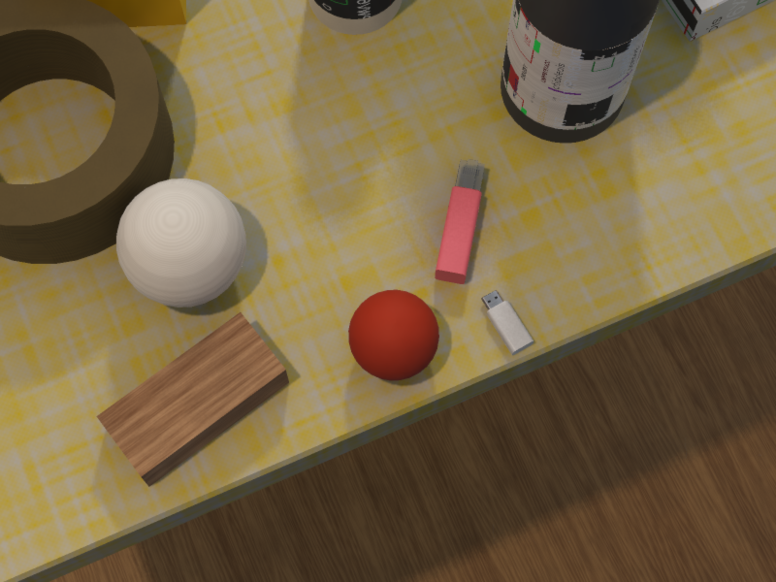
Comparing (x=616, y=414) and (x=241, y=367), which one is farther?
(x=616, y=414)

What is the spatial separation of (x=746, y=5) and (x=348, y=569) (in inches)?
27.29

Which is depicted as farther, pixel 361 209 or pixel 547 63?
pixel 361 209

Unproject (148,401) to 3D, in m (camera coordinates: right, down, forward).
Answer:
(-0.103, 0.047, 0.606)

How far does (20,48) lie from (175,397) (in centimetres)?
18.0

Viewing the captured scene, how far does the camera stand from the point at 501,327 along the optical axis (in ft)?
2.08

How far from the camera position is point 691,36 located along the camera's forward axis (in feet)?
2.24

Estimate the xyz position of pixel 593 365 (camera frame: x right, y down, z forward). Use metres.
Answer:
(0.186, 0.067, 1.282)

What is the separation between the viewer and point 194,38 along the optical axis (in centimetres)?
68.8

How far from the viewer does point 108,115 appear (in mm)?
674

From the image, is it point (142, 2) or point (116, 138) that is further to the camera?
point (142, 2)

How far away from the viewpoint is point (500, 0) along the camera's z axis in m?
0.69

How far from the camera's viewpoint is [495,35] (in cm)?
68.8

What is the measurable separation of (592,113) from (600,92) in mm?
20

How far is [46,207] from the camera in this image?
23.90 inches

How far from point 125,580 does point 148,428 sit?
659 millimetres

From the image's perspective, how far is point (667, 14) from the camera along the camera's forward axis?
692 mm

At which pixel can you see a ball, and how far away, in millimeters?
(180, 242), 594 millimeters
